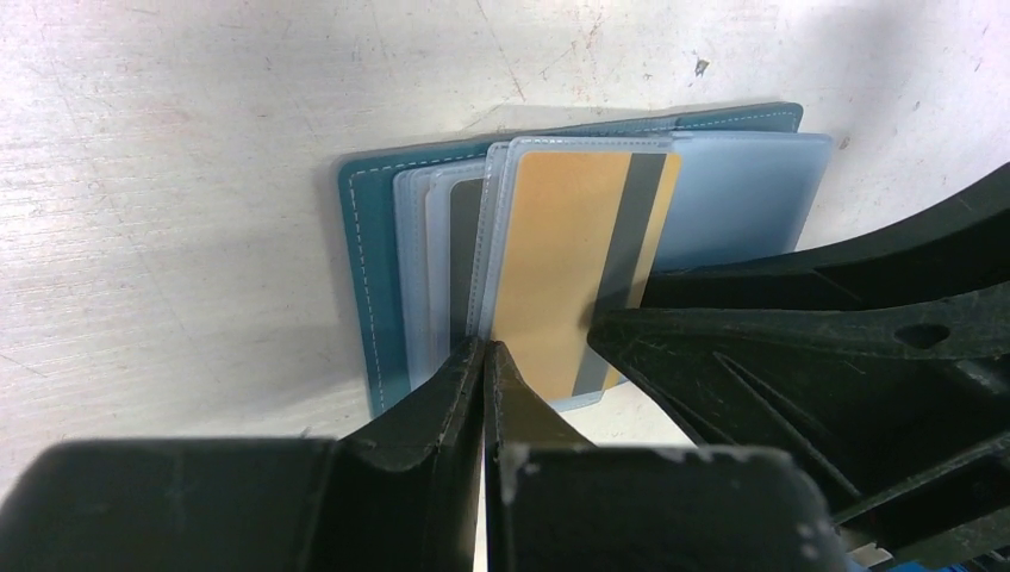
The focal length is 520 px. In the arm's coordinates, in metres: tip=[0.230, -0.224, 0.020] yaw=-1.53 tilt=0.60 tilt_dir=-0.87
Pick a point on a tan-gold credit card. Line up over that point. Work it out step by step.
Tan-gold credit card: pixel (591, 197)
Going straight down, the gripper lands at: (464, 325)
Error right in the picture: about 0.033 m
Error up in the picture: about 0.041 m
Picture right, in the arm's axes = (cos(yaw), sin(yaw)) = (cos(-1.53), sin(-1.53)) = (0.041, -0.999)
Picture up, in the arm's axes = (-sin(yaw), cos(yaw)) = (0.999, 0.041)
Move = error right * picture right + error up * picture up = 0.033 * (0.041, -0.999) + 0.041 * (0.999, 0.041) = (0.042, -0.031) m
Target = tip + move = (0.230, -0.224) + (0.042, -0.031) = (0.272, -0.255) m
Length of the move = sqrt(0.042^2 + (-0.031)^2) = 0.052 m
Already lined up (within 0.02 m)? 0.052 >= 0.02, so no
